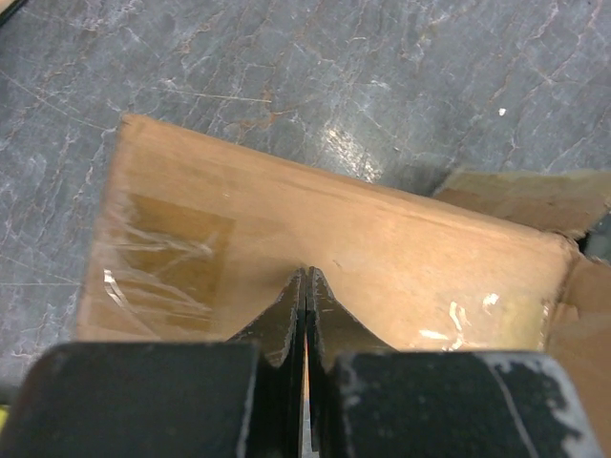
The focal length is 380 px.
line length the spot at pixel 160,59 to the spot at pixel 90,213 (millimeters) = 132
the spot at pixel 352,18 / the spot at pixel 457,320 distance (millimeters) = 261
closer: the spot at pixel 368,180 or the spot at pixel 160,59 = spot at pixel 160,59
